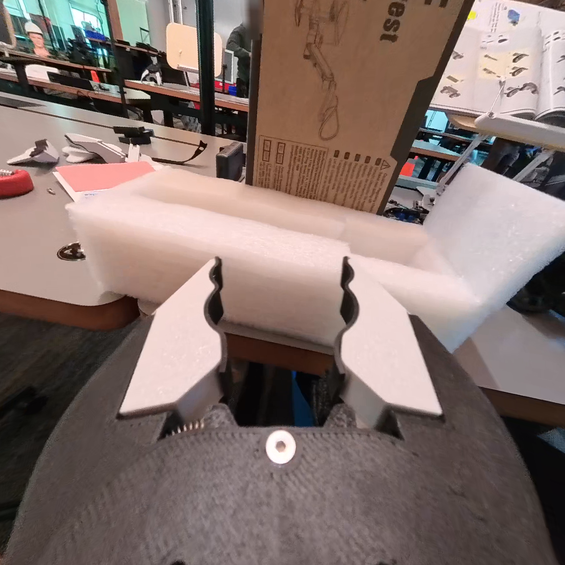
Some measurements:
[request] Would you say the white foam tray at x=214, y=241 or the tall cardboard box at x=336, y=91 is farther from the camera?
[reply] the tall cardboard box
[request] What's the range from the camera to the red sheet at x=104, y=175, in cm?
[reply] 35.9 centimeters
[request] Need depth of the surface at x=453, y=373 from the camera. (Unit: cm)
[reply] 6.8 centimeters
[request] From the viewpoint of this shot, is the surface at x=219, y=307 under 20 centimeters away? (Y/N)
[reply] Y
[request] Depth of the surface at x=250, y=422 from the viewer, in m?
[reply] 0.815 meters
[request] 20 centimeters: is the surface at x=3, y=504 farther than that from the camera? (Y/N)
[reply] Y
